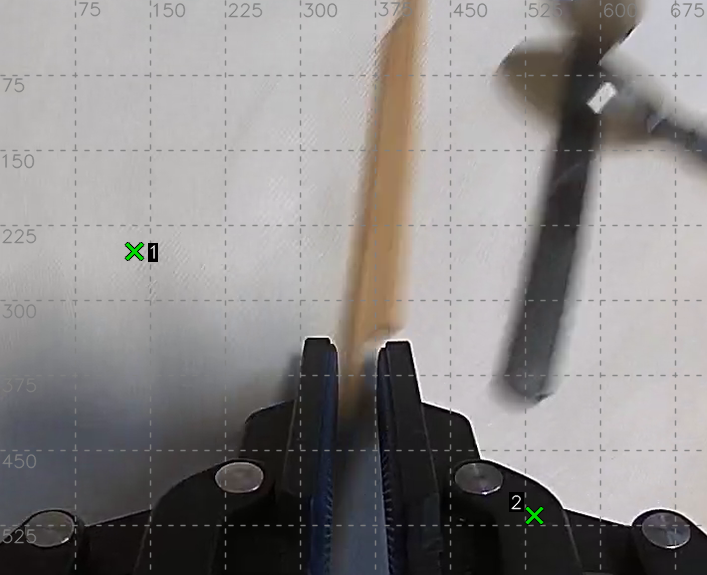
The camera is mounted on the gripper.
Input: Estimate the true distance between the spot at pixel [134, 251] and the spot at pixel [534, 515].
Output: 11.5 centimeters
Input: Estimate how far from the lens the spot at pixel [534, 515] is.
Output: 7.4 centimeters
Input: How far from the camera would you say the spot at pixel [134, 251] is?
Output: 14.8 centimeters
